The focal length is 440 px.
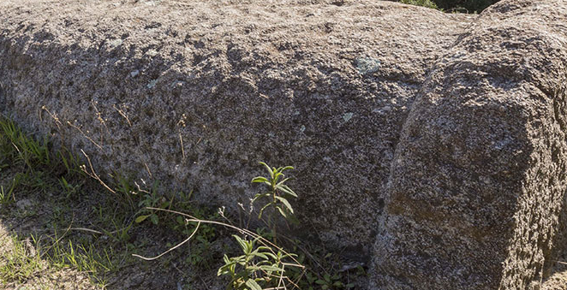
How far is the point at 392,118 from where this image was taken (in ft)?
8.01

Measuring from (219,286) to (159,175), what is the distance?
0.86 m

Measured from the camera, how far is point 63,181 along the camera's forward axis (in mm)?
3211

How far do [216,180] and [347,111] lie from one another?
911 millimetres

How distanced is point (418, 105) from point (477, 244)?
67cm

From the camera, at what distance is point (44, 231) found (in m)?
2.94

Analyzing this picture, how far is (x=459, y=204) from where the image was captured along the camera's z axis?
2.04m

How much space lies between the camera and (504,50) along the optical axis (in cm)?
225

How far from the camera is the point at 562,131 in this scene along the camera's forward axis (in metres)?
2.42

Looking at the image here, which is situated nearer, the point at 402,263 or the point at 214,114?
the point at 402,263

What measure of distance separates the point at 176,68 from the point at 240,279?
5.10 ft

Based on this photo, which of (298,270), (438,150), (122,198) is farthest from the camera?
(122,198)

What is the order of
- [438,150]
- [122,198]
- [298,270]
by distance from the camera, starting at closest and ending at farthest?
[438,150]
[298,270]
[122,198]

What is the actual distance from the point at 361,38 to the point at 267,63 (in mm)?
593

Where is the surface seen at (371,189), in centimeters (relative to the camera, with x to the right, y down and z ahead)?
(44, 23, 242)

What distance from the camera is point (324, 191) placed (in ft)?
8.23

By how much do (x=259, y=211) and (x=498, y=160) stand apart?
50.3 inches

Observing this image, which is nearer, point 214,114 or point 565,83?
point 565,83

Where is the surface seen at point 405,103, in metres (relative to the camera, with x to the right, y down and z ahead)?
(0.62, -0.22, 2.45)

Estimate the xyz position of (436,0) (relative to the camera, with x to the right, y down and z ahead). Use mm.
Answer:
(3415, -3348, 10774)

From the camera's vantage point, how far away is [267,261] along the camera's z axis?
236cm

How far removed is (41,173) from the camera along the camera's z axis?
3.35m
